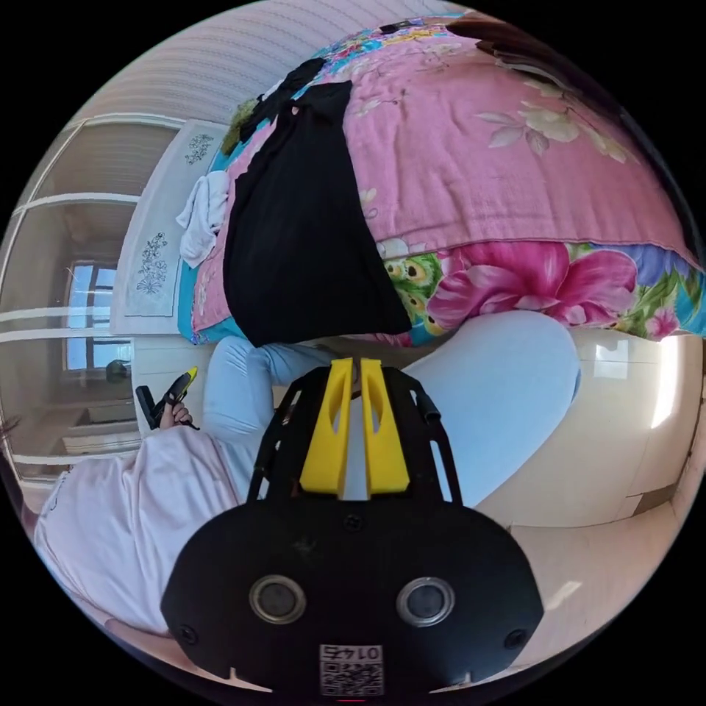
point (268, 403) camera range = 47.7 cm
depth of point (518, 327) = 16.6 cm
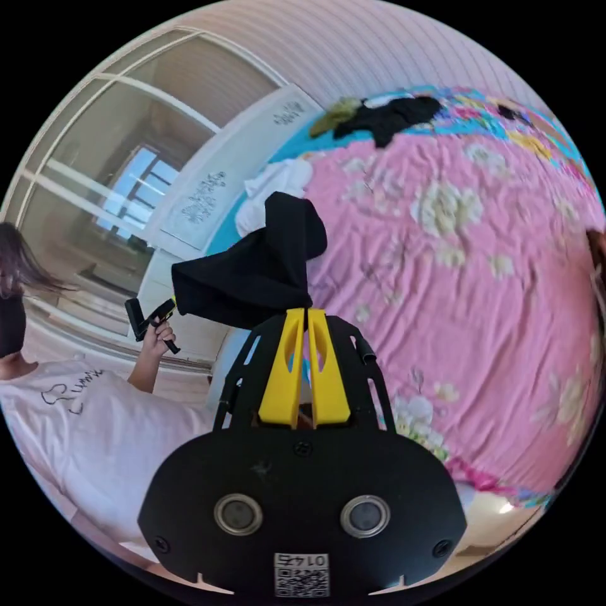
point (433, 439) camera range = 19.0 cm
depth of point (187, 228) = 97.0 cm
